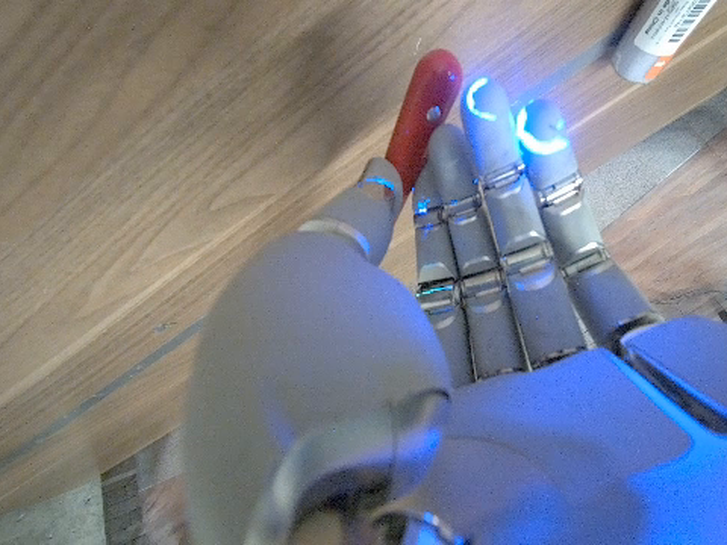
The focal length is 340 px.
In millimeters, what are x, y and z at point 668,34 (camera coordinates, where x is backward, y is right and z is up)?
(-199, 198, 143)

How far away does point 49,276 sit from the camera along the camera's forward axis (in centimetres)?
22.2

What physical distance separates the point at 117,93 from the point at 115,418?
476 millimetres

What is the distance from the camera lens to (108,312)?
27.7 centimetres

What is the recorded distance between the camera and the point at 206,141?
18.4cm

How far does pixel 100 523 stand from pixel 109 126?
873mm

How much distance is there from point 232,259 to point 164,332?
0.115 metres

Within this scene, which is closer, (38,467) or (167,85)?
(167,85)

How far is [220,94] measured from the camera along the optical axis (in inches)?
6.53

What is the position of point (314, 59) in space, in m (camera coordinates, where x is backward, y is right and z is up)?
(-0.168, -0.022, 0.092)

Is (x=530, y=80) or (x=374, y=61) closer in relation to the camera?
(x=374, y=61)

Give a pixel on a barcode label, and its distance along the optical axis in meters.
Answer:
(670, 28), 0.196 meters

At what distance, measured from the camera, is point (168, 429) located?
67.7 cm

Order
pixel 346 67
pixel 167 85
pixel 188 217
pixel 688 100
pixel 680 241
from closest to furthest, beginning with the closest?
pixel 167 85 → pixel 346 67 → pixel 188 217 → pixel 688 100 → pixel 680 241

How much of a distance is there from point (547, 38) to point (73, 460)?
786 millimetres

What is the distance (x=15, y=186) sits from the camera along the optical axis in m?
0.170

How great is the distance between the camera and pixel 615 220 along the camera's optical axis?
479mm

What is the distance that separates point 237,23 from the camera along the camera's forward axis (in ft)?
0.473
